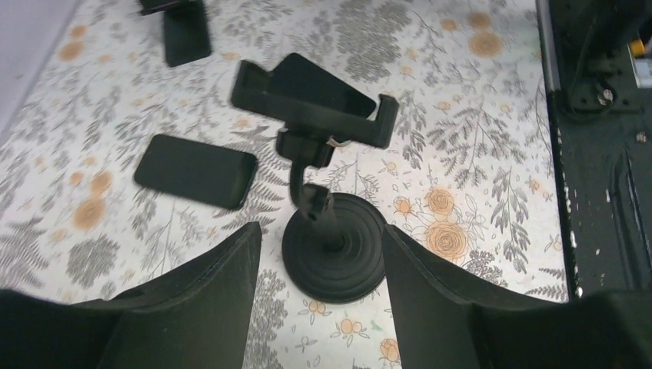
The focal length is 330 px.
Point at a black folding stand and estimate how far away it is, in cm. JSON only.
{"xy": [349, 244], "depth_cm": 32.7}
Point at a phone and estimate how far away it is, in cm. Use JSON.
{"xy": [195, 171], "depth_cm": 39.0}
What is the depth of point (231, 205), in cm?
36.9
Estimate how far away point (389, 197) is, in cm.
35.5
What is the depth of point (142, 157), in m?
0.405
